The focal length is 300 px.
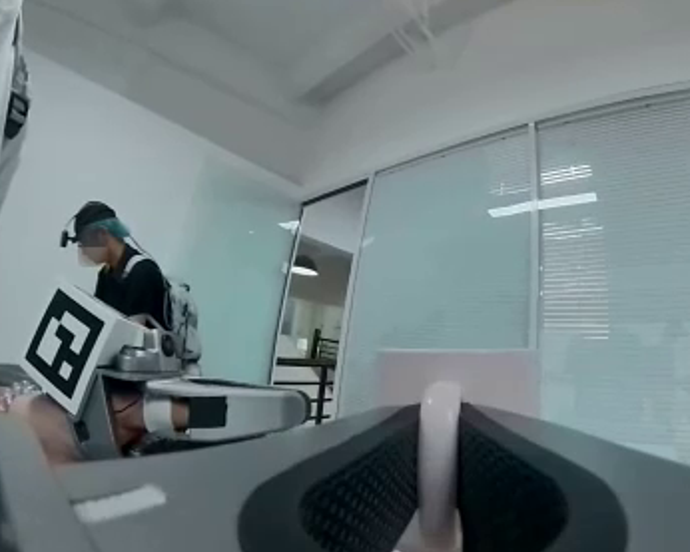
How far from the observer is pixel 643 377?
0.71 metres

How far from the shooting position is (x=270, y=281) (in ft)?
9.29

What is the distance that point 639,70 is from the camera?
2.767 feet

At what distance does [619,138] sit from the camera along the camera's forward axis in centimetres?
91.6

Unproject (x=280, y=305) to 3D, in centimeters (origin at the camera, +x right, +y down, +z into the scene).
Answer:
(-59.5, 27.0, 286.9)

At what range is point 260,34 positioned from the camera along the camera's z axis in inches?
97.79

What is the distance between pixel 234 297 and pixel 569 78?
287.9 centimetres

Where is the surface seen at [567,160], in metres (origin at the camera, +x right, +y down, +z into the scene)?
(1.035, -0.578, 1.120)

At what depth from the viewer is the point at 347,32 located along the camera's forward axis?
2299mm

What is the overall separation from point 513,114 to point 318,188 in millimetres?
1870

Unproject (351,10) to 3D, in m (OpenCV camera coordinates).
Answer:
(-0.106, -2.196, 2.091)

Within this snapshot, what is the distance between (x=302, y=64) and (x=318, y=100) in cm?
48.5

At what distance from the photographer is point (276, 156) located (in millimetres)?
2902

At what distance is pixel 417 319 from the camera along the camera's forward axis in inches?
63.91

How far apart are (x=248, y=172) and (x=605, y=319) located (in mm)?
2865

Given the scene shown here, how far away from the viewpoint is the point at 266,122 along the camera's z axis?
9.324ft

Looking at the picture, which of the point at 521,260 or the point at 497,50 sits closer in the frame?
the point at 521,260

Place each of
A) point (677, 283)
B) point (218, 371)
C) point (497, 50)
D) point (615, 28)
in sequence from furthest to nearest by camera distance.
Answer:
point (218, 371) > point (497, 50) > point (615, 28) > point (677, 283)

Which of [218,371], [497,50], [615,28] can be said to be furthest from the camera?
[218,371]

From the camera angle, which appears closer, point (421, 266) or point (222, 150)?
point (421, 266)

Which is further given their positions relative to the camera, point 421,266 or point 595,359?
point 421,266

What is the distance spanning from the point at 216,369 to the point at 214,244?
39.38 inches

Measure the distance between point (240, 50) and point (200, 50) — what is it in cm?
39.6
